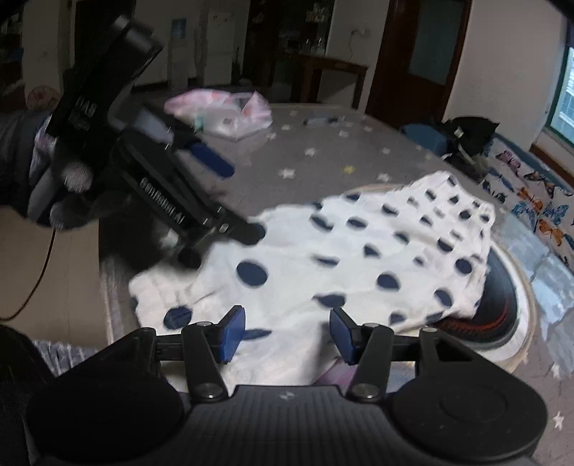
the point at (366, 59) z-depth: 7.0 feet
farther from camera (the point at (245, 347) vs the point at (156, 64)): the point at (156, 64)
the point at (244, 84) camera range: 12.9 feet
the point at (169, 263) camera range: 0.6 feet
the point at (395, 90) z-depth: 7.2 feet
